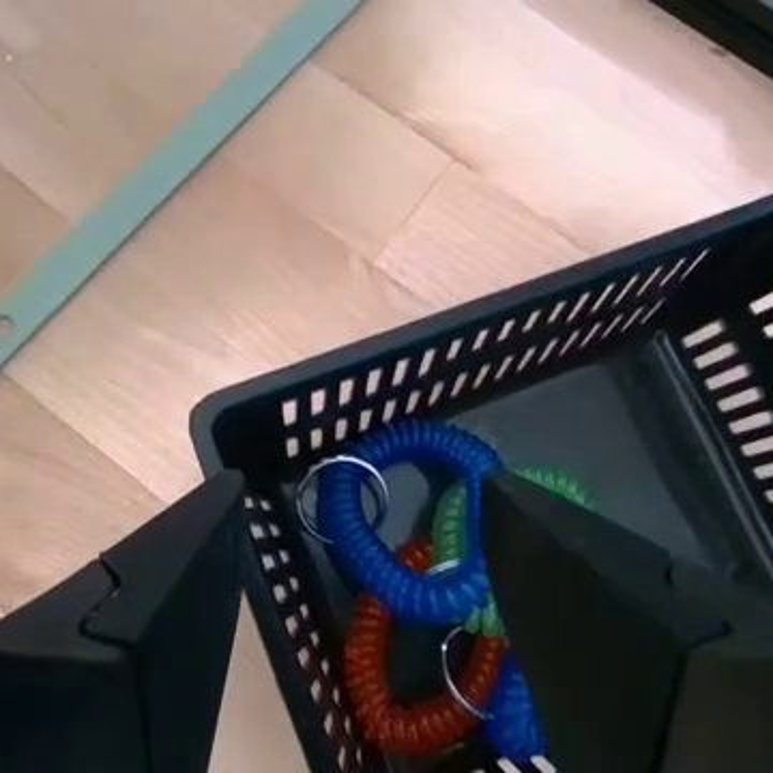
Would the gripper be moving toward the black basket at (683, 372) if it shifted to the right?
Yes.
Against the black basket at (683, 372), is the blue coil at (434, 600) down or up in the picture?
Down.
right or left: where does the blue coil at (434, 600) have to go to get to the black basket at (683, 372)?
Right.
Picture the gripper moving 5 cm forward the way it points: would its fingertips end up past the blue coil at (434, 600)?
Yes.
